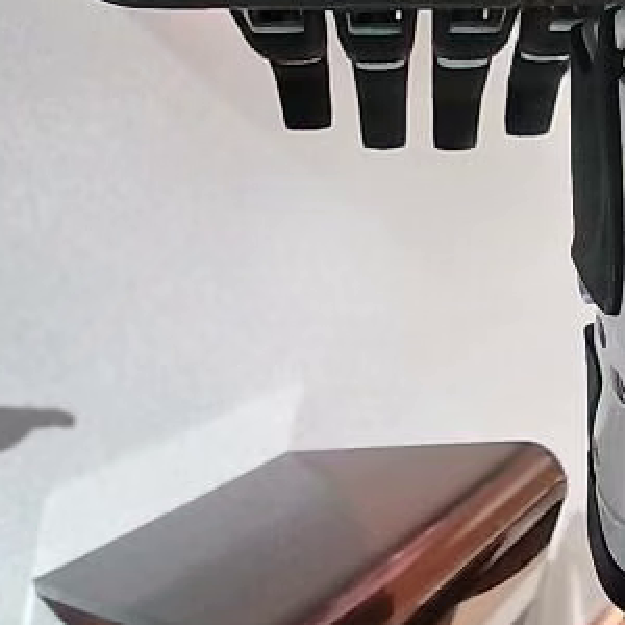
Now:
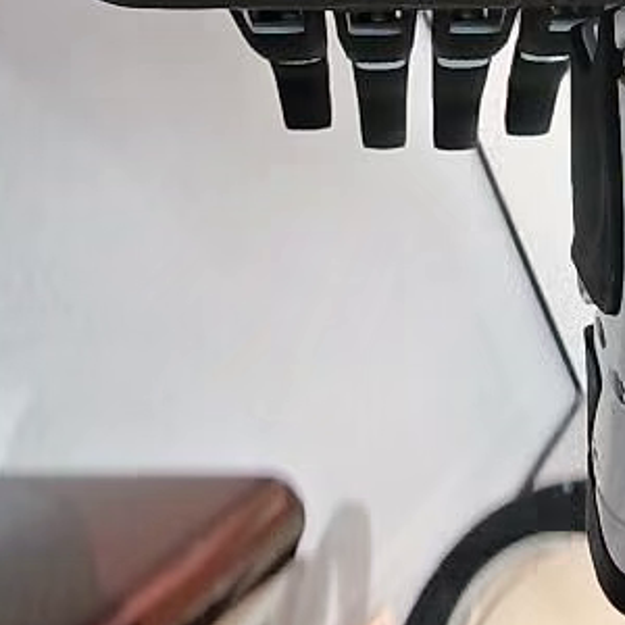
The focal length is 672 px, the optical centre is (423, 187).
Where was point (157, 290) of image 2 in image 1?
[393, 309]
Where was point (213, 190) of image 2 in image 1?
[431, 221]
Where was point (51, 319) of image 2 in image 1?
[313, 332]
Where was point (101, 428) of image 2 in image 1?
[358, 428]
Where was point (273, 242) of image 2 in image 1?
[487, 267]
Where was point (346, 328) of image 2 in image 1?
[562, 349]
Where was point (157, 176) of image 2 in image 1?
[384, 209]
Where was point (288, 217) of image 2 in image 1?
[498, 244]
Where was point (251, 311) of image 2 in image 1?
[473, 330]
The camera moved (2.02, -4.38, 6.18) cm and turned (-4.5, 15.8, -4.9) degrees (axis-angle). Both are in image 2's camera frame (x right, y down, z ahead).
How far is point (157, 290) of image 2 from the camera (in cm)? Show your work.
Match in image 1: (393, 309)
Lens distortion: small
Corrected for the turn = (393, 309) rotated by (4.5, -15.8, 4.9) degrees = (193, 249)
Shift in y = 249 - 290 = -41 px
Pixels from centre = 249 - 187 = 62 px
Depth = (focal length * move down - pixels from centre * move ahead) / shift = (672 * (-4.38) - 62 * 6.18) / (-41) = (-2943.36 - 383.16) / (-41) = -3326.52 / (-41) = 81.1 cm
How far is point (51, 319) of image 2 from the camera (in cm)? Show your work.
Match in image 1: (313, 332)
Lens distortion: small
Corrected for the turn = (313, 332) rotated by (4.5, -15.8, 4.9) degrees = (100, 269)
Shift in y = 269 - 319 = -50 px
Pixels from centre = 269 - 187 = 82 px
Depth = (focal length * move down - pixels from centre * move ahead) / shift = (672 * (-4.38) - 82 * 6.18) / (-50) = (-2943.36 - 506.76) / (-50) = -3450.12 / (-50) = 69.0 cm
